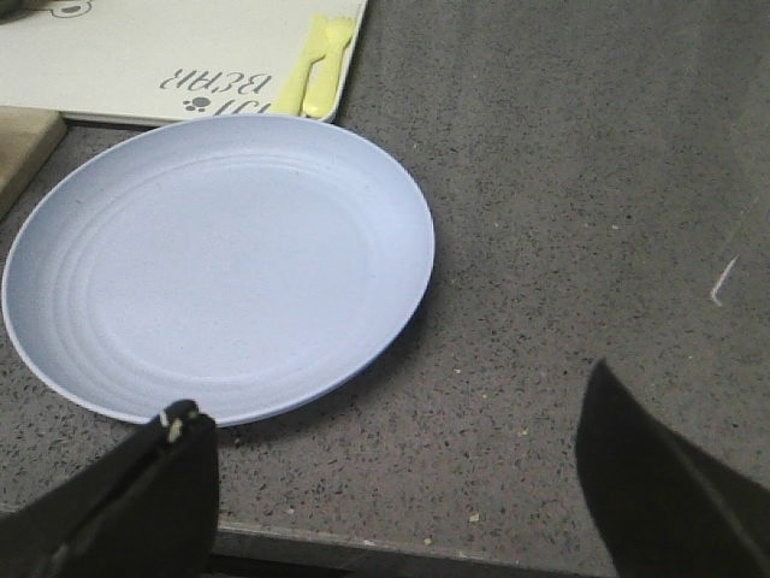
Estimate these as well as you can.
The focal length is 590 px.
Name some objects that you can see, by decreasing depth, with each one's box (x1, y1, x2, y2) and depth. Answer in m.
- yellow plastic fork: [270, 14, 328, 116], 0.463 m
- yellow plastic fork: [303, 17, 356, 118], 0.456 m
- light blue plate: [2, 116, 434, 426], 0.349 m

